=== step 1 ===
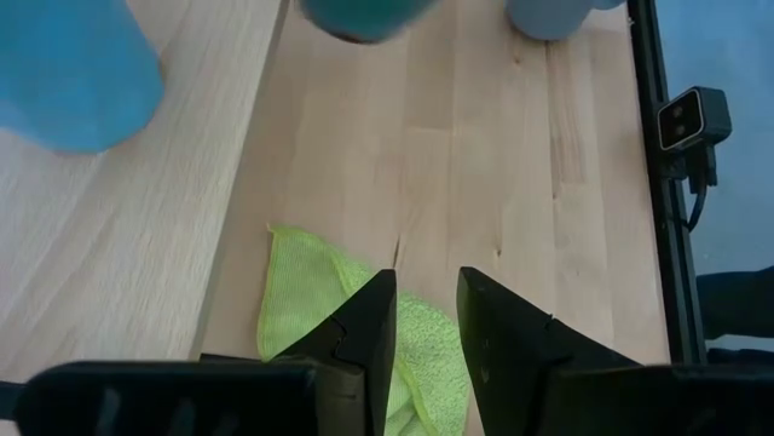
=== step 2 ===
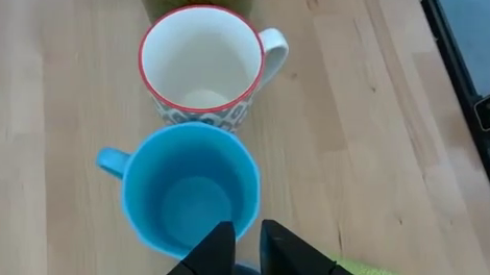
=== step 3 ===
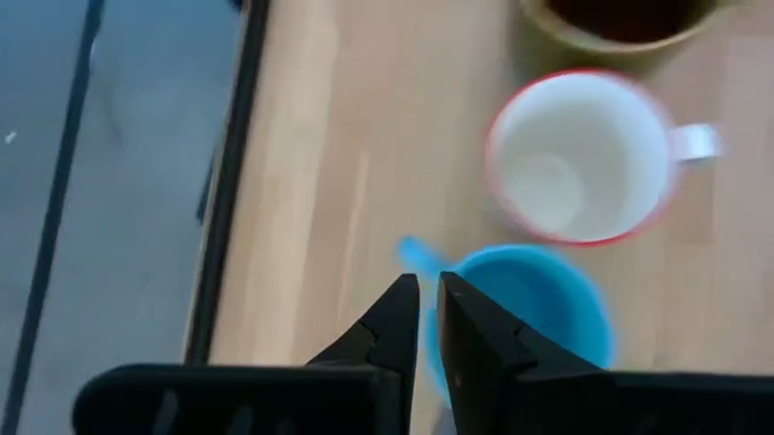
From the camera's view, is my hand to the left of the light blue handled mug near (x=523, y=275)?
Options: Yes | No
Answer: Yes
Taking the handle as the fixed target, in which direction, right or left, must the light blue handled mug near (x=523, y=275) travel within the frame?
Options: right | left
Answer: right
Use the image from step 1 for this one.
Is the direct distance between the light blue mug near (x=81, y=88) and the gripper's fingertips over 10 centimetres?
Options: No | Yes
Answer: Yes
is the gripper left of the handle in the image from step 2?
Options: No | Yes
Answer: Yes
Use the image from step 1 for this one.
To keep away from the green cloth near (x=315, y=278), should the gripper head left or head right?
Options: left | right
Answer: right
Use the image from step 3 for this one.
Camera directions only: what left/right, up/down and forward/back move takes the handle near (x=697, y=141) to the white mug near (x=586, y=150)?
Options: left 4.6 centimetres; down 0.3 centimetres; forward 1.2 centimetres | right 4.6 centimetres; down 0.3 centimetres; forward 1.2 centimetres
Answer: left 4.6 centimetres; down 0.3 centimetres; forward 1.2 centimetres
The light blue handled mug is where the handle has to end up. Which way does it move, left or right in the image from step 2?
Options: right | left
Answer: left
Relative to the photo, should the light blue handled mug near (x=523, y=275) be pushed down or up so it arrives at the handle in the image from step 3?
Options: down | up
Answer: up
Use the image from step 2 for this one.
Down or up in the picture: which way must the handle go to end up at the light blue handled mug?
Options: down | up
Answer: down
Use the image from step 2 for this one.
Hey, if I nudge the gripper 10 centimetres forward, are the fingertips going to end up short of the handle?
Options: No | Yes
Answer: Yes
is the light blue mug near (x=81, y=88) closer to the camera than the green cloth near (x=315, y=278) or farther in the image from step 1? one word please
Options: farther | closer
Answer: closer
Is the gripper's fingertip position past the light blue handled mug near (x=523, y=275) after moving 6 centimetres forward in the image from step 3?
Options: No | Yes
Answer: No
